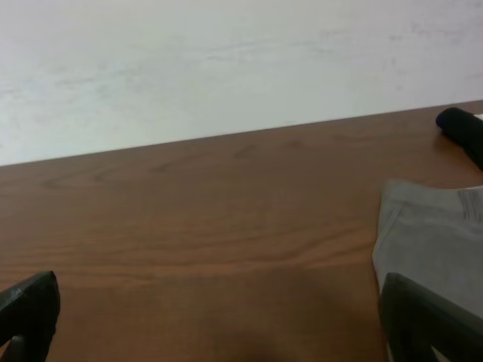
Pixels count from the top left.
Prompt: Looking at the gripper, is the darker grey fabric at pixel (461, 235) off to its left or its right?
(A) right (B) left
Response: A

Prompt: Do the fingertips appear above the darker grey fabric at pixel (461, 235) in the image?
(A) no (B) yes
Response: A

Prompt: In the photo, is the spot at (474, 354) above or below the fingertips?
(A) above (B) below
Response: B

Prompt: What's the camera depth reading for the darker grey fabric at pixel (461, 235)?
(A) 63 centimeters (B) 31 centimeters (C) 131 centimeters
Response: B

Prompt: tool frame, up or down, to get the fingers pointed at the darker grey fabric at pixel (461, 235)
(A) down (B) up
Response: A

